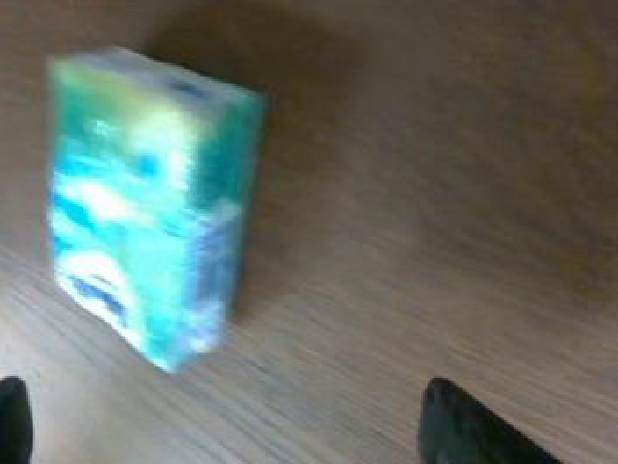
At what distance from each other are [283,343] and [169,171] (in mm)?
63

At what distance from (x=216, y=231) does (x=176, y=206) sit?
0.061 ft

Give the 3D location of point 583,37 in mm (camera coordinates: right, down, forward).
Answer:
(43, -31, 96)

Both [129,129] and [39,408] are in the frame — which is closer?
[129,129]

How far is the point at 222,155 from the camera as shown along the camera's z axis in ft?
0.41

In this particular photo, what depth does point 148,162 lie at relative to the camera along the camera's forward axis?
0.401 feet

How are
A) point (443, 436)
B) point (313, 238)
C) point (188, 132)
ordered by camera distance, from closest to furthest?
point (443, 436) → point (188, 132) → point (313, 238)

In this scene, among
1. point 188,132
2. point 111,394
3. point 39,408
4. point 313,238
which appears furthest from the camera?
point 39,408

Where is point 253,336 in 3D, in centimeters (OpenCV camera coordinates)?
(-1.6, 3.0, 16.5)

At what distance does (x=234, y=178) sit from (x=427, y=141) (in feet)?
0.16

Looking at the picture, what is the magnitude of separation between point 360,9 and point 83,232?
0.288ft

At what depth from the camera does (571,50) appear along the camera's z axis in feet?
0.32

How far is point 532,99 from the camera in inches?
4.07

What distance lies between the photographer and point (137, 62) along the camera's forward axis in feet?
0.46

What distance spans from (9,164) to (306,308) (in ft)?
0.51

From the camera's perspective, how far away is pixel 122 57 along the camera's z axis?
0.14 meters

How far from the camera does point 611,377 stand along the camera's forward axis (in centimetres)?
11.1

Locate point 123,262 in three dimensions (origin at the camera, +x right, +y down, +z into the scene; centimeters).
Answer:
(-4.7, 0.8, 13.9)

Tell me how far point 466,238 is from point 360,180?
0.99 inches

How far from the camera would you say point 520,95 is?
10.4 centimetres

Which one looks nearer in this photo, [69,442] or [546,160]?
[546,160]

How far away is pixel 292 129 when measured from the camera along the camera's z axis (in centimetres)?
13.4
